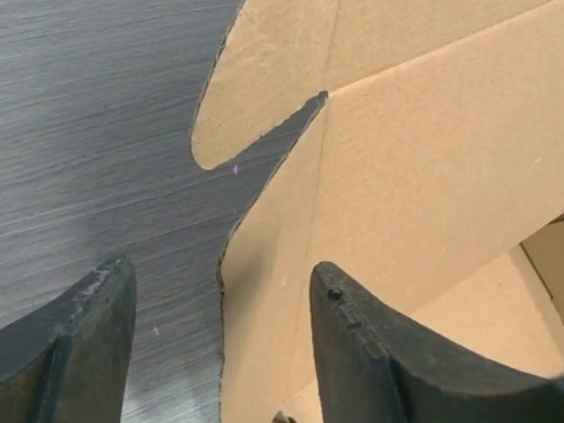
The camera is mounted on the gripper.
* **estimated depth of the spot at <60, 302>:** 106 millimeters
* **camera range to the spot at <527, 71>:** 216 millimeters
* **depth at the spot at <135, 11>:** 359 millimeters
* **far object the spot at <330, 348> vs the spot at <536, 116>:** The spot at <536, 116>
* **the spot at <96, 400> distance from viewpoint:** 102 millimeters
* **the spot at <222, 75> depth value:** 122 millimeters
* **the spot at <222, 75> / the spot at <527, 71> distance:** 140 millimeters
